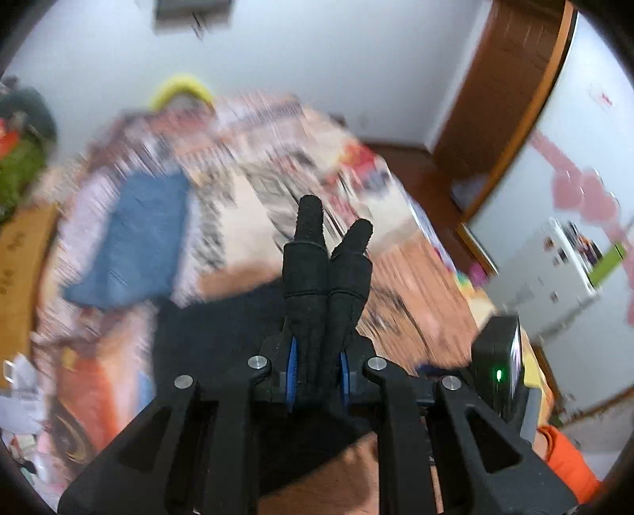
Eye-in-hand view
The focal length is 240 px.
**In this image, which is closer: point [322, 166] or point [123, 194]?**
point [123, 194]

**Point [407, 186] and point [192, 342]: which of them is farther from the lens?**
point [407, 186]

**I'm checking: point [347, 439] further than 20 inches from the camera?**
nope

**Guess how far point [492, 138] is from the lens.**
55.9 inches

**Depth of point [441, 75] from the viewer?**
56.4 inches

